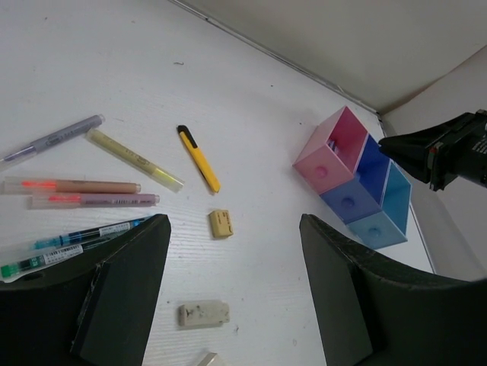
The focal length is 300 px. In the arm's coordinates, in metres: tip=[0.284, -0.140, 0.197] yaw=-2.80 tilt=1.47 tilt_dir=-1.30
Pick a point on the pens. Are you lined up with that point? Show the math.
Pens: pixel (92, 200)
Where the gripper would land, going straight down: (124, 291)
Offset right in the image ~ -0.050 m
Offset up in the image ~ 0.077 m
Image right, in the arm's axes = (cos(yaw), sin(yaw)) = (cos(-2.80), sin(-2.80)) = (-0.942, -0.335)
Image up, in the arm's axes = (-sin(yaw), cos(yaw)) = (0.335, -0.942)
Move = offset right * image right + offset up * image up = -0.050 * (-0.942, -0.335) + 0.077 * (0.335, -0.942) = (0.073, -0.056) m
New position = tip + move = (0.284, -0.140) + (0.073, -0.056) = (0.357, -0.196) m
Length of the move = sqrt(0.073**2 + (-0.056)**2) = 0.092 m
Lined up (within 0.02 m)? 0.092 >= 0.02, so no
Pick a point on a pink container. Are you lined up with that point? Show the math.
Pink container: pixel (323, 163)
Where the gripper would land, going straight down: (124, 291)
Offset right in the image ~ 0.260 m
Offset up in the image ~ 0.225 m
Image right, in the arm's axes = (cos(yaw), sin(yaw)) = (cos(-2.80), sin(-2.80)) = (-0.942, -0.335)
Image up, in the arm's axes = (-sin(yaw), cos(yaw)) = (0.335, -0.942)
Move = offset right * image right + offset up * image up = 0.260 * (-0.942, -0.335) + 0.225 * (0.335, -0.942) = (-0.170, -0.299) m
New position = tip + move = (0.284, -0.140) + (-0.170, -0.299) = (0.114, -0.439) m
Length of the move = sqrt((-0.170)**2 + (-0.299)**2) = 0.344 m
Lined up (within 0.02 m)? 0.344 >= 0.02, so no
